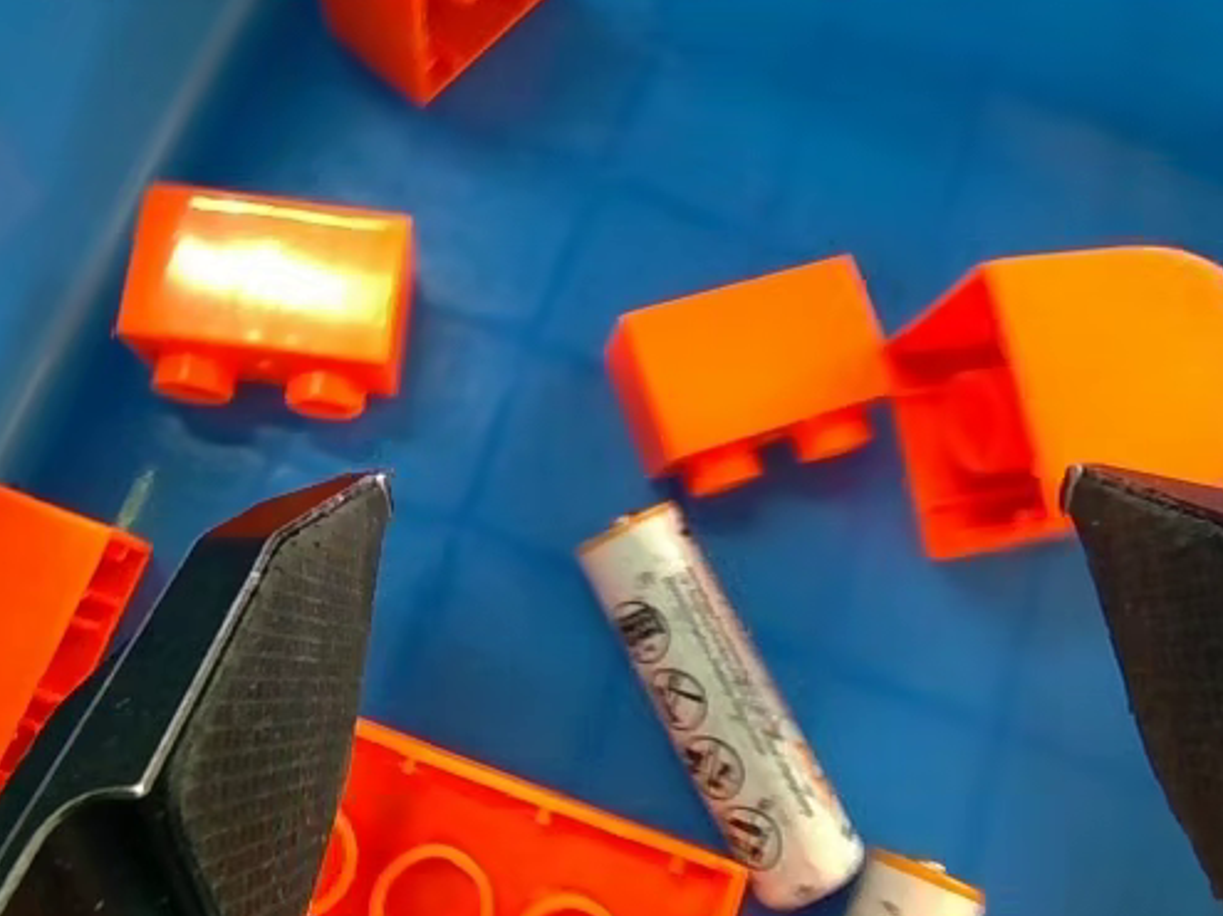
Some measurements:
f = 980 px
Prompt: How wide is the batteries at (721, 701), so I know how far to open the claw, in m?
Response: 0.014 m

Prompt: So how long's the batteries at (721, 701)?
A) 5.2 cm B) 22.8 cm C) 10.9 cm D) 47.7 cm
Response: A)

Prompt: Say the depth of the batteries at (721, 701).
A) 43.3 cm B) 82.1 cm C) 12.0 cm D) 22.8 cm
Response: C)

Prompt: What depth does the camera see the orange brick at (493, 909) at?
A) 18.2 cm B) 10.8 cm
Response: B)

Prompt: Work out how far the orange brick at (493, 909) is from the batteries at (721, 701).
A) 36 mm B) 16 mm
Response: A)

